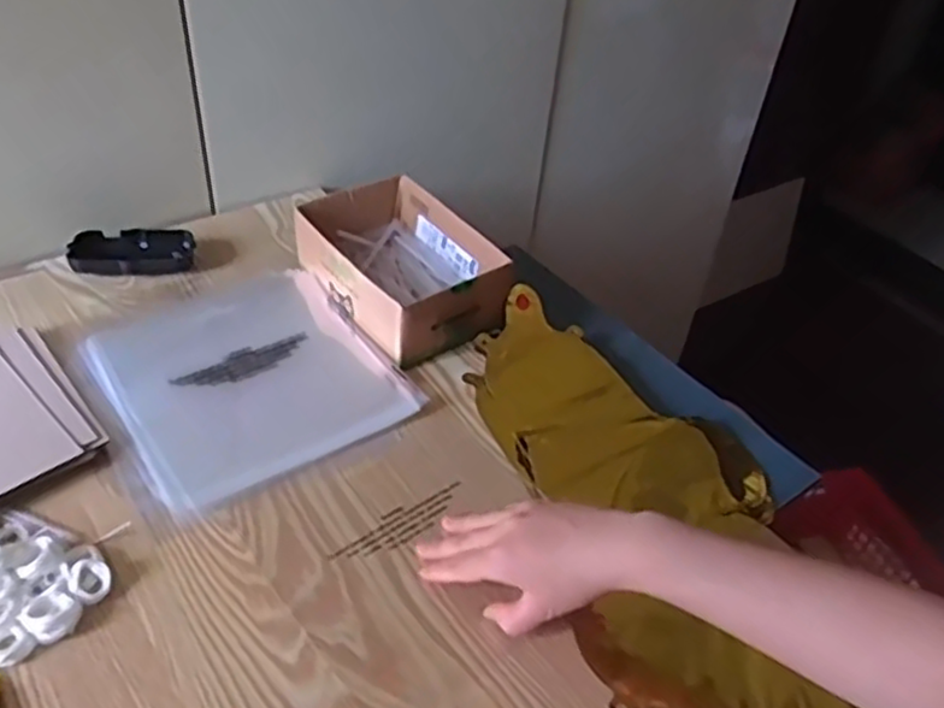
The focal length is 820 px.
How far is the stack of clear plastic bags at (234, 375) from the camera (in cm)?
67.6
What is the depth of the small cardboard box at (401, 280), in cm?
74.5
